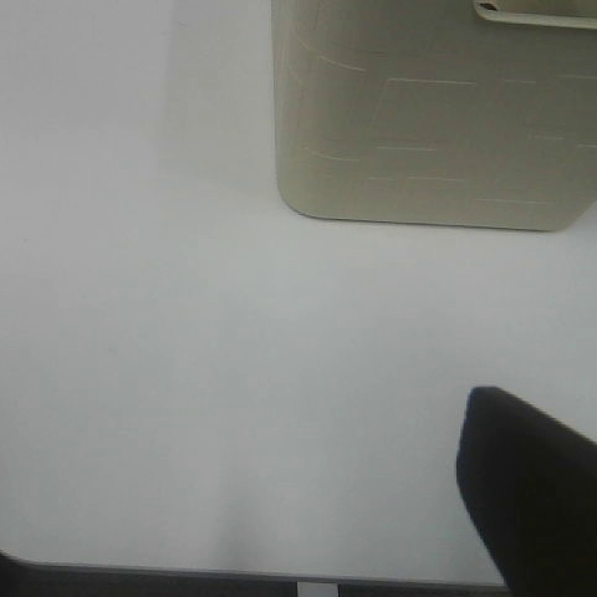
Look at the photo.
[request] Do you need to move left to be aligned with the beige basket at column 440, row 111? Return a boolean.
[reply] false
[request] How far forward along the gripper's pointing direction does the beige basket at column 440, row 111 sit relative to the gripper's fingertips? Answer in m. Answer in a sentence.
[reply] The fingertips would come level with the beige basket at column 440, row 111 after a forward move of 0.229 m.
